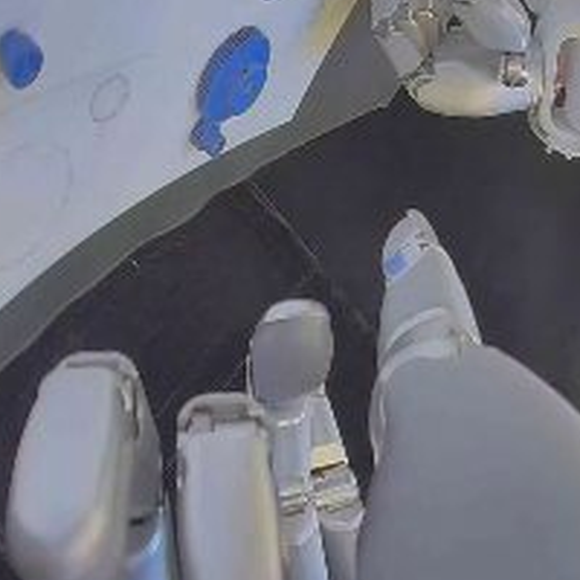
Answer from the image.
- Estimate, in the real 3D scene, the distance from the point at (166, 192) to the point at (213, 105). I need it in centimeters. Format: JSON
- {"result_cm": 8}
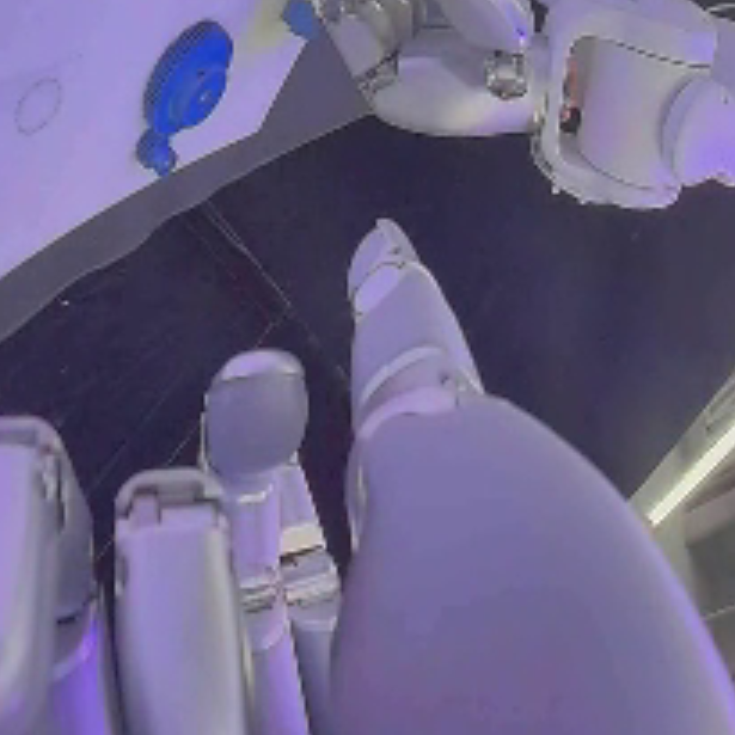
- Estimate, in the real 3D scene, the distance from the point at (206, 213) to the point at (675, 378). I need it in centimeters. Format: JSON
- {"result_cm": 120}
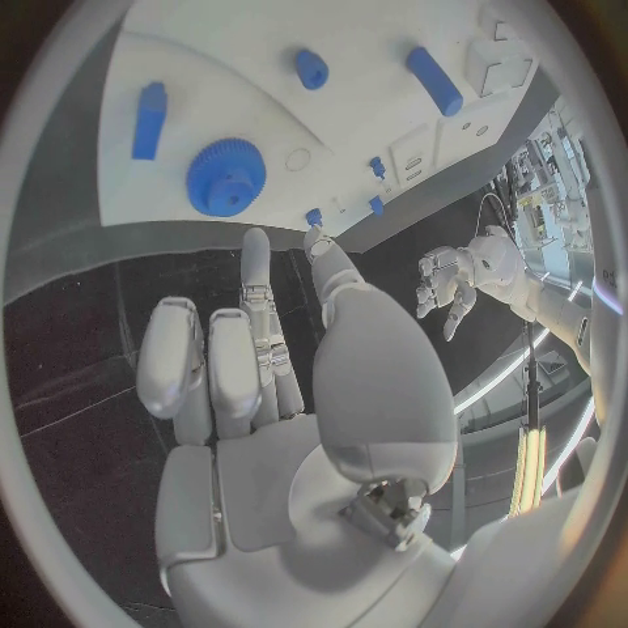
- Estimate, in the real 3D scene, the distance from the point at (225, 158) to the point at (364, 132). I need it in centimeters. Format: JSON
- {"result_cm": 12}
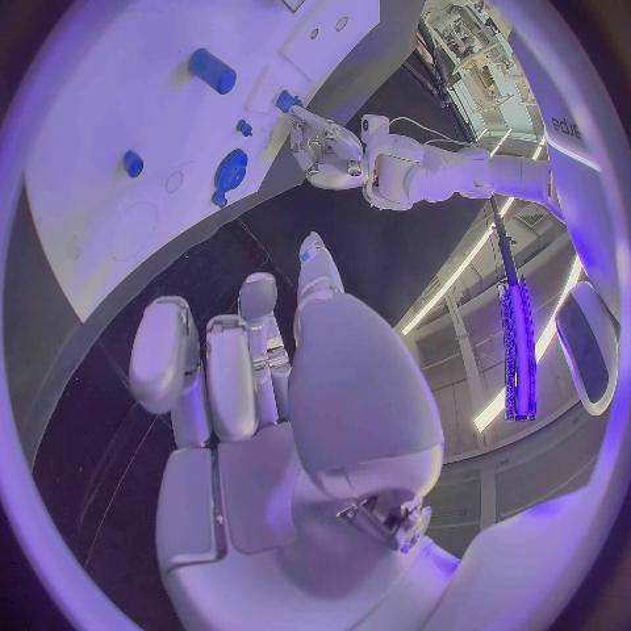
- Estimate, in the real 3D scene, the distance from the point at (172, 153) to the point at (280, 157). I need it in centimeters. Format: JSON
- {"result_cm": 30}
